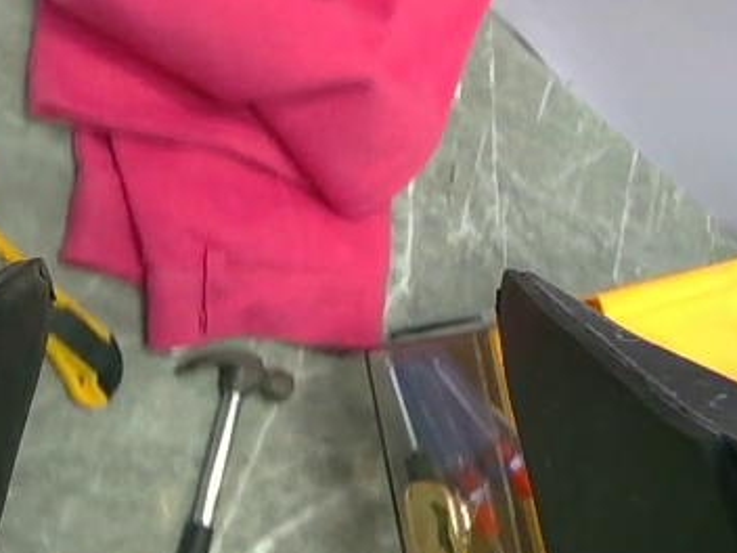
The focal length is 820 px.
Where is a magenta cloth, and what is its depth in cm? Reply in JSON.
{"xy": [258, 15], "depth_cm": 39.2}
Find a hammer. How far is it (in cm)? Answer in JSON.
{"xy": [246, 375], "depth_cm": 41.9}
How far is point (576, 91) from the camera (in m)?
0.767
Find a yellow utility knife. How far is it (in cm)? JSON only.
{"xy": [82, 348], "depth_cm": 36.8}
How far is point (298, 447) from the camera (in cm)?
45.0
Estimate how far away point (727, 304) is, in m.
0.525
